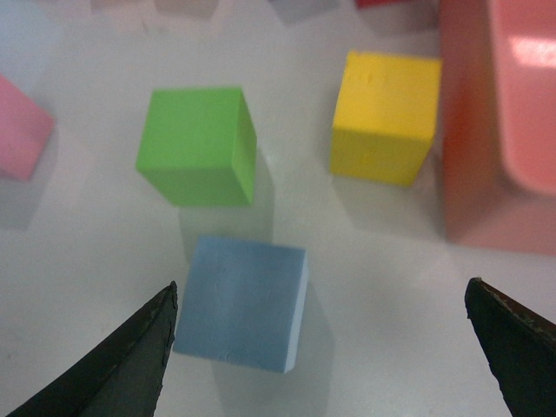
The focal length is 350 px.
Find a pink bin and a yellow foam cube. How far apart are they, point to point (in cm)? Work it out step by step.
Pink bin: pixel (499, 43), depth ≈ 16.2 cm
Yellow foam cube: pixel (385, 117), depth ≈ 20.6 cm
Offset across the image ≈ 4.7 cm
Depth offset = 20.6 - 16.2 = 4.4 cm
Straight-line distance = sqrt(offset across the image^2 + depth offset^2) = sqrt(4.7^2 + 4.4^2) = 6.4 cm
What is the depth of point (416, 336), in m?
0.220
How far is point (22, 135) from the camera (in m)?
0.282
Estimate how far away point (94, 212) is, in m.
0.278
